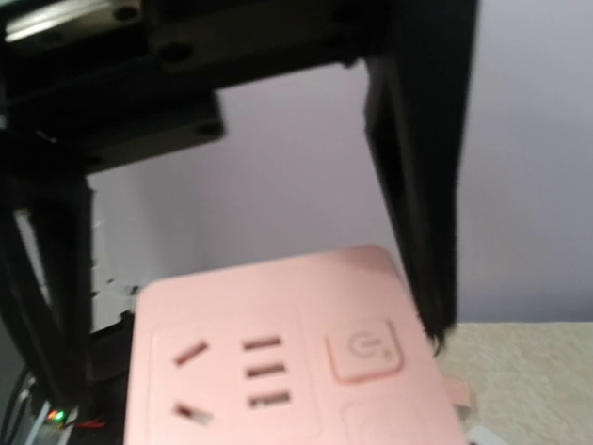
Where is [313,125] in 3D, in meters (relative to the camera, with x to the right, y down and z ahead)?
(0.021, -0.119, 0.585)

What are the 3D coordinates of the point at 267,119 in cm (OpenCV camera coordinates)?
(-3.5, -12.6, 58.1)

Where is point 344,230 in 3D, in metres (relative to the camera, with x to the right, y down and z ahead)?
(0.067, 0.010, 0.662)

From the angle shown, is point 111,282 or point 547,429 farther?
point 547,429

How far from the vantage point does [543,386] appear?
1.917 feet

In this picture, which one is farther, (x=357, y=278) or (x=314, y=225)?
(x=314, y=225)

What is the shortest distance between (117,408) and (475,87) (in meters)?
0.563

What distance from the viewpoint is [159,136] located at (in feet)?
0.473

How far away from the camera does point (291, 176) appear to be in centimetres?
62.0

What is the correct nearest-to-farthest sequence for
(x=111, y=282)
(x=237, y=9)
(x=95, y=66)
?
1. (x=237, y=9)
2. (x=95, y=66)
3. (x=111, y=282)

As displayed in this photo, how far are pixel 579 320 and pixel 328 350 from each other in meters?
0.850

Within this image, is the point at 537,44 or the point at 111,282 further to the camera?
the point at 537,44

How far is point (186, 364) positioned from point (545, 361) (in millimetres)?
677

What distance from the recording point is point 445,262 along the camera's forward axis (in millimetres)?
99

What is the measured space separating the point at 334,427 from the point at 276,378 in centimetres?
1.4

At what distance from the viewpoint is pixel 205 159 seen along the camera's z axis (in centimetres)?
60.8

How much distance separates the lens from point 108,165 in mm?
153

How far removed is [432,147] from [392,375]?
1.81 inches

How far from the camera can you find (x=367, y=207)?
2.114 feet

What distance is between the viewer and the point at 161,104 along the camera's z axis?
140 mm

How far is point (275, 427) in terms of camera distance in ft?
0.241

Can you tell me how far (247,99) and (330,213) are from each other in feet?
0.625

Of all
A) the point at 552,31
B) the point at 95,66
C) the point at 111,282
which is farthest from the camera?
the point at 552,31
